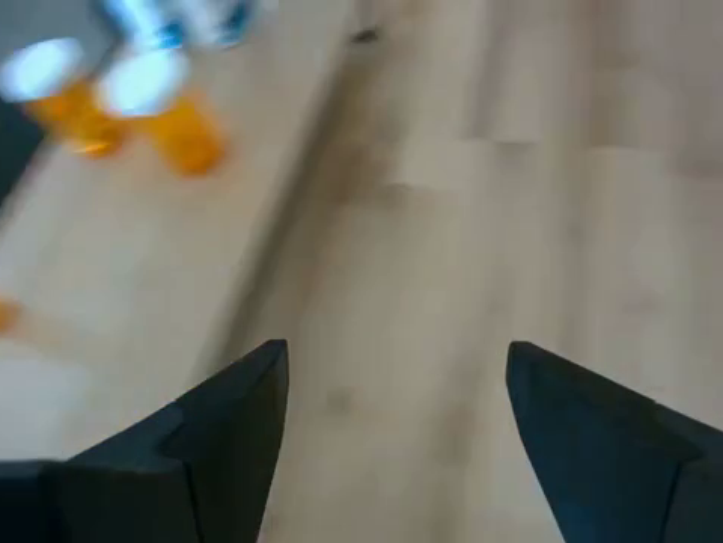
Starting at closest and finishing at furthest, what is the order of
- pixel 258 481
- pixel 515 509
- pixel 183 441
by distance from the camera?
pixel 183 441 → pixel 258 481 → pixel 515 509

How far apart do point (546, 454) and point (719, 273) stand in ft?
1.052

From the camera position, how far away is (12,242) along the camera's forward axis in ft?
1.278

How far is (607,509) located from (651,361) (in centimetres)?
28.4

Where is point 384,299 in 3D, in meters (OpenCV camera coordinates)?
(0.017, 0.021, 0.365)

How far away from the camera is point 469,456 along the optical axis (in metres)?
0.304

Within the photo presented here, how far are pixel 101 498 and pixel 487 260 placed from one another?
0.346 meters

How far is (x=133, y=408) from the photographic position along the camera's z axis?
306 millimetres

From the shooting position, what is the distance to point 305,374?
0.348 metres

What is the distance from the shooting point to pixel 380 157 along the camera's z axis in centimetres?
44.0

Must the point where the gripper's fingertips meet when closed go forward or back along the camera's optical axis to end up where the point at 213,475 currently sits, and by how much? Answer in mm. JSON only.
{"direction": "back", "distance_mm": 45}

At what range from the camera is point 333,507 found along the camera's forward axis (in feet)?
0.998

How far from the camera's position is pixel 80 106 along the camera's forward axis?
0.410 metres

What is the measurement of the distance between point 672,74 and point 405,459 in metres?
0.415

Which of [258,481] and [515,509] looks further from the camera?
[515,509]

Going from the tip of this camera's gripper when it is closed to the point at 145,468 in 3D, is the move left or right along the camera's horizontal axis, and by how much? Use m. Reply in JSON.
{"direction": "left", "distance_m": 0.033}

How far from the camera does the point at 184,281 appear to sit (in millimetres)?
344

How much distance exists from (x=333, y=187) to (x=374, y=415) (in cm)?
20.3

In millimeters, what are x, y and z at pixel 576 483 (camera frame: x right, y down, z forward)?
(35, 34, 79)

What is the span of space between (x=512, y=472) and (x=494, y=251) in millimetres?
156

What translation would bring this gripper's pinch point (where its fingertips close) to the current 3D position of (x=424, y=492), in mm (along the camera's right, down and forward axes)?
(30, 116, 190)

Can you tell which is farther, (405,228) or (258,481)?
(405,228)

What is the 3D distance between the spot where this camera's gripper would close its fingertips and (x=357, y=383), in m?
0.236

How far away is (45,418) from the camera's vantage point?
309 millimetres

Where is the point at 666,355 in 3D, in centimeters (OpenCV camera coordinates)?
(19.5, 5.3, 31.1)

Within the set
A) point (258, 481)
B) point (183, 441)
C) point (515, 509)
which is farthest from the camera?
point (515, 509)
